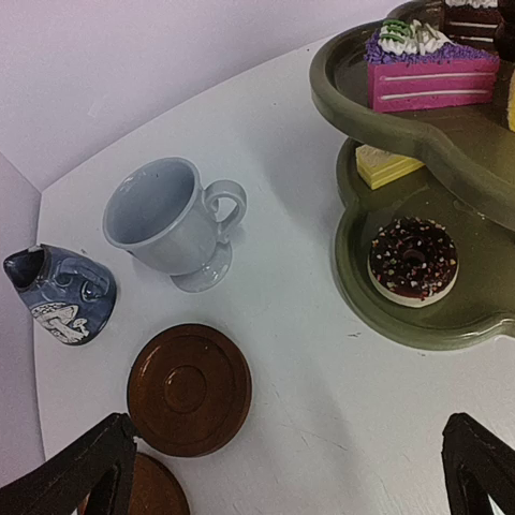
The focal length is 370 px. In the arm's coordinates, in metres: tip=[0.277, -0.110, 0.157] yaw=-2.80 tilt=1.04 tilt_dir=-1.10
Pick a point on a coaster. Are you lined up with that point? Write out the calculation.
Coaster: pixel (189, 388)
Where the gripper would land, going straight down: (343, 453)
Gap right in the picture: about -0.117 m
Gap up in the picture: about 0.050 m
Picture right, in the arm's axes = (cos(yaw), sin(yaw)) = (cos(-2.80), sin(-2.80)) = (-0.942, -0.335)
Picture up, in the arm's axes = (-sin(yaw), cos(yaw)) = (0.335, -0.942)
Move = gap right * picture right + gap up * picture up = -0.117 * (-0.942, -0.335) + 0.050 * (0.335, -0.942) = (0.127, -0.008) m
Target = tip + move = (0.277, -0.110) + (0.127, -0.008) = (0.404, -0.118) m
Distance to move = sqrt(0.127^2 + (-0.008)^2) = 0.127 m
Lined up (within 0.02 m)? 0.127 >= 0.02, so no
